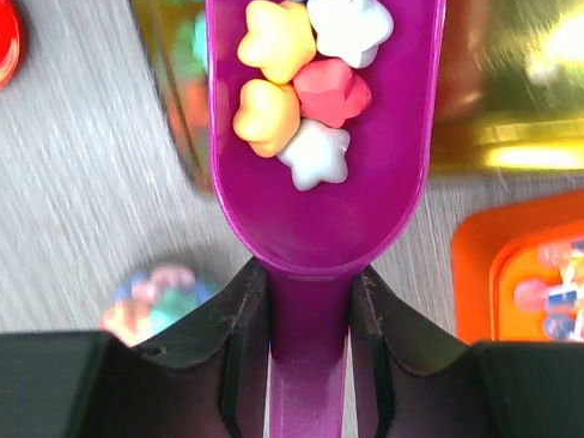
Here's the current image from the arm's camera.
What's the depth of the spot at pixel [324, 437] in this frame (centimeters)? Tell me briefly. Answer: The spot at pixel [324, 437] sits about 14 centimeters away.
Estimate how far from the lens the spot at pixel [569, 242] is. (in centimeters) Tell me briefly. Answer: The camera is 30 centimeters from the spot at pixel [569, 242].
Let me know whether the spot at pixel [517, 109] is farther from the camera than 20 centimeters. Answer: Yes
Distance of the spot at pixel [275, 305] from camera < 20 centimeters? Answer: Yes
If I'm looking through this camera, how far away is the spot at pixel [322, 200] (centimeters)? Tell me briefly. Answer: I'd estimate 13 centimeters.
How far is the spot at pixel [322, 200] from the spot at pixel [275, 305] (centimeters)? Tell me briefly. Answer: ~3 centimeters
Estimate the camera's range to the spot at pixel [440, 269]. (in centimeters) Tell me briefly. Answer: That's 31 centimeters.
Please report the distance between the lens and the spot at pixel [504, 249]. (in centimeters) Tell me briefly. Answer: About 25 centimeters from the camera.
